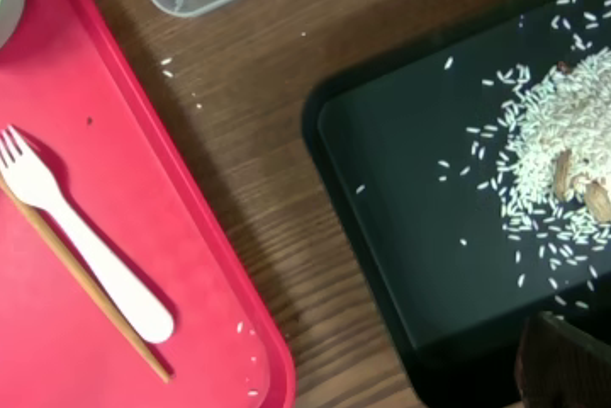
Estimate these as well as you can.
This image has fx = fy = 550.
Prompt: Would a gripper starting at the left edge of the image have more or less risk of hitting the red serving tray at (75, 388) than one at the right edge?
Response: more

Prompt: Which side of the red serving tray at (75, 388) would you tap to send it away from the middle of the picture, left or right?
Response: right

